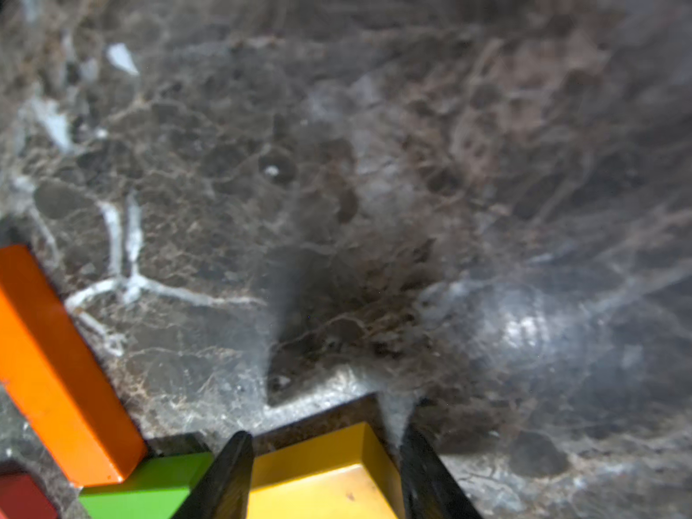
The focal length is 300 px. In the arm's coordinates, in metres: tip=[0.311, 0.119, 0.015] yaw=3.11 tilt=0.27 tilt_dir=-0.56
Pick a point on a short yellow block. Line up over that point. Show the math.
Short yellow block: at (317, 486)
Going straight down, the gripper lands at: (326, 440)
Error right in the image: about 0.000 m
Error up in the image: about -0.008 m
Image right, in the arm's axes = (cos(yaw), sin(yaw)) = (cos(3.11), sin(3.11)) = (-1.000, 0.032)
Image up, in the arm's axes = (-sin(yaw), cos(yaw)) = (-0.032, -1.000)
Move = error right * image right + error up * image up = 0.000 * (-1.000, 0.032) + (-0.008) * (-0.032, -1.000) = (0.000, 0.008) m
Target = tip + move = (0.311, 0.119) + (0.000, 0.008) = (0.311, 0.127) m
Length of the move = sqrt(0.000^2 + 0.008^2) = 0.008 m
Lined up before the move (within 0.02 m)? 0.008 < 0.02, so yes
